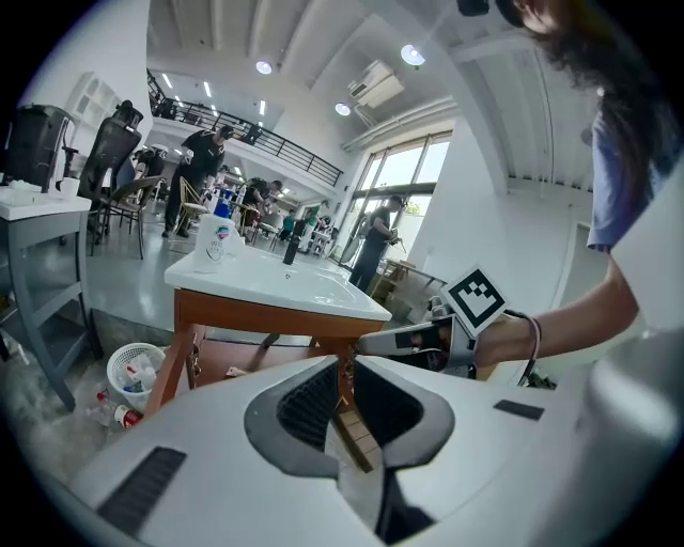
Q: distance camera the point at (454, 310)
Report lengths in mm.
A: 156 mm.
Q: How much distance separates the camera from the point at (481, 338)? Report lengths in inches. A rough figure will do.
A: Its depth is about 6 in.
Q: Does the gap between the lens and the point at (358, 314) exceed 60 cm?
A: No
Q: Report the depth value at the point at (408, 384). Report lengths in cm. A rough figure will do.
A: Estimated at 7 cm.
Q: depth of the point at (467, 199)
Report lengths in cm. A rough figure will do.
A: 207 cm.
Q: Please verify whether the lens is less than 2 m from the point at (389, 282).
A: No
